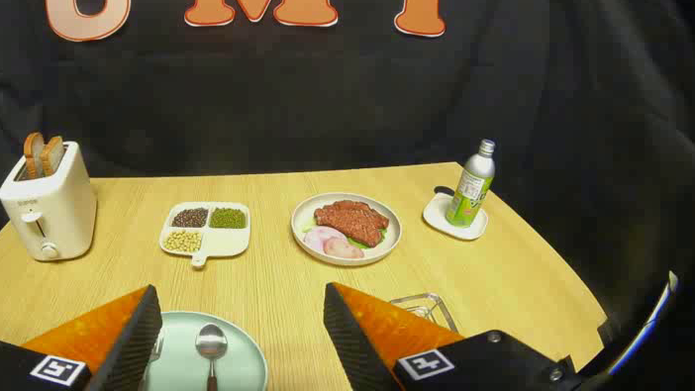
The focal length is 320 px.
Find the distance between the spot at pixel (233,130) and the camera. 75.7cm.
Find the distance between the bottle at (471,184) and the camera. 56.2cm.
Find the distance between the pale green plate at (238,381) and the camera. 30.6cm.
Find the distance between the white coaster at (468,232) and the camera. 61.0cm.
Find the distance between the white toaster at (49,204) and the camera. 32.4cm.
